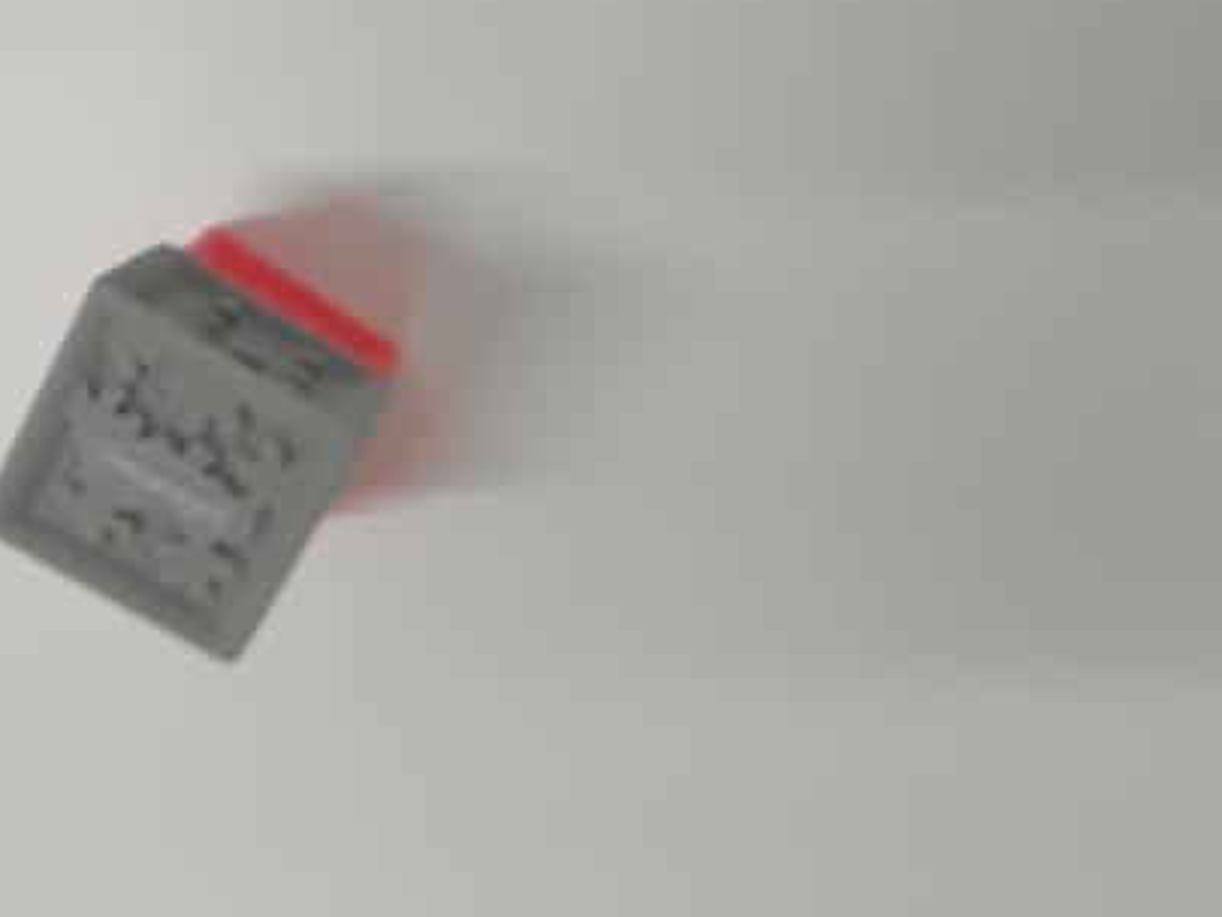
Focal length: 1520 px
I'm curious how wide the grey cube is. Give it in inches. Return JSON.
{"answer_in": 2.2}
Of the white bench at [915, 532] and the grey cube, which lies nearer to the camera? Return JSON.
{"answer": "grey cube"}
